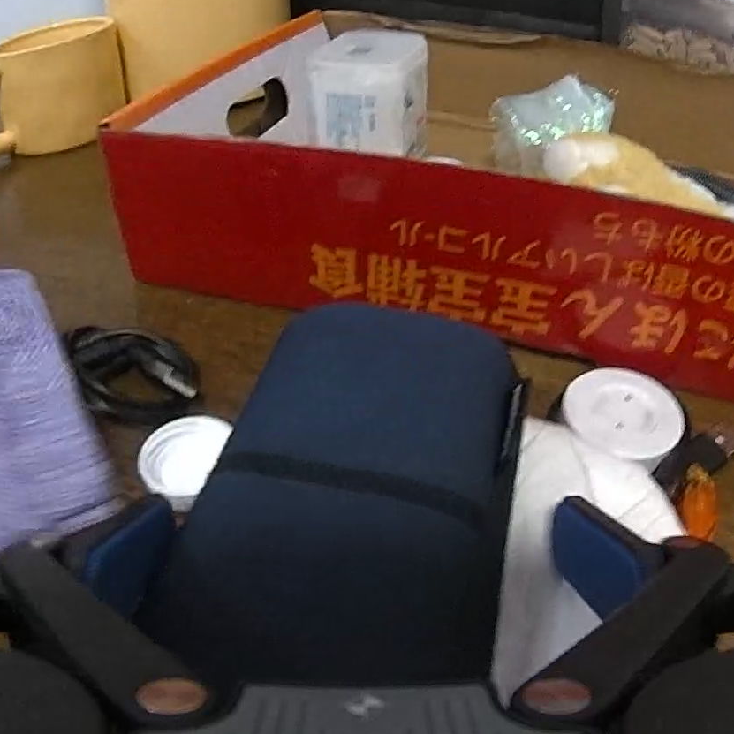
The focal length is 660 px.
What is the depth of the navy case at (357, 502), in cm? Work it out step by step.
Actual span ≈ 6.3 cm
Edges: (206, 483), (506, 521)
Apparent span = √((506 - 206)² + (521 - 483)²) = 302 px
Depth = focal length × actual span / apparent span = 660 × 6.3 / 302 = 13.8 cm
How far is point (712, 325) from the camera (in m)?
0.195
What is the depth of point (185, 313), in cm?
25.4
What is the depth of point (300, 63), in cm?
36.6
